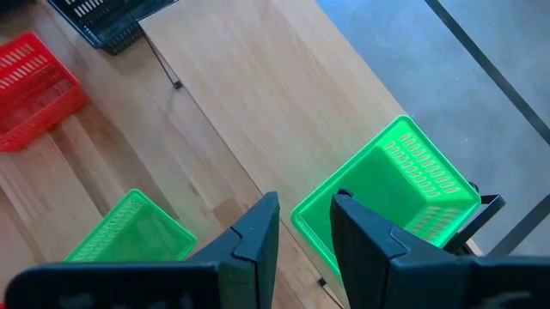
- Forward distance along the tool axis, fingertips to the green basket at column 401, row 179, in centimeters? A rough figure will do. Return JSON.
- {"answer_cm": 19}
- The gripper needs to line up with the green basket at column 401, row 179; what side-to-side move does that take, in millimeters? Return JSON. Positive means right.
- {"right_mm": 128}
